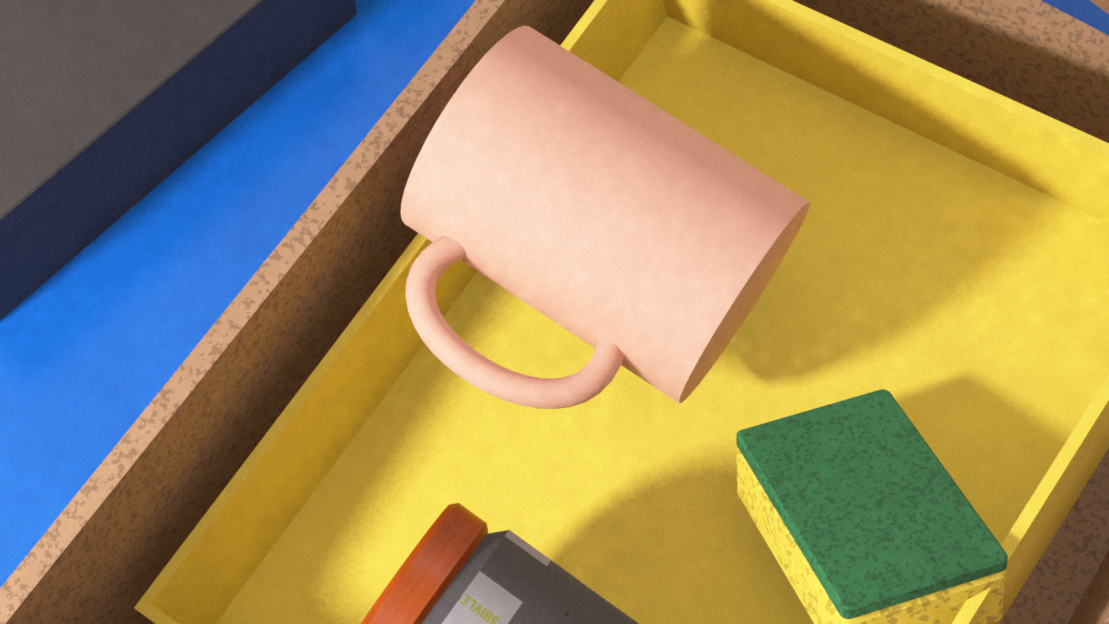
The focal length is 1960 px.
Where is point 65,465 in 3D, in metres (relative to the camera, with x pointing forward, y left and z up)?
(0.752, 0.188, -0.059)

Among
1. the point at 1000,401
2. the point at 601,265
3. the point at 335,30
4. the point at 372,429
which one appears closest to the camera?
the point at 601,265

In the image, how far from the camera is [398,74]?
2.725 feet

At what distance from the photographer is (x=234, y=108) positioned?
0.812m

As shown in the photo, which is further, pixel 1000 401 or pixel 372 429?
pixel 372 429

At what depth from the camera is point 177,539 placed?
0.699 meters

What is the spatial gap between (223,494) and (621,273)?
16.0 centimetres

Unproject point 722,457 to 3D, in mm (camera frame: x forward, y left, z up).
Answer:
(688, -59, -51)

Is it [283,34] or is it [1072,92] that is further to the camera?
[283,34]

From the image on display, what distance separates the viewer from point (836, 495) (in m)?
0.622

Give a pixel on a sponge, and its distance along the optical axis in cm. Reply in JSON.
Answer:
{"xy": [867, 516], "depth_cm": 61.3}

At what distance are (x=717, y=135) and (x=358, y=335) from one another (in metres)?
0.161

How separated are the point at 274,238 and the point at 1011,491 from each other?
313 mm

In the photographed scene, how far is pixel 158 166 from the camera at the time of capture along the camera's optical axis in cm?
79.5

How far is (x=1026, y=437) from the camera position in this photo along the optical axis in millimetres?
668

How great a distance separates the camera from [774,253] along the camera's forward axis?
64.9 cm

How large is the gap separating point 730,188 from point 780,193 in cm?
1.9

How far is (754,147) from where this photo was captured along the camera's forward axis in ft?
2.427
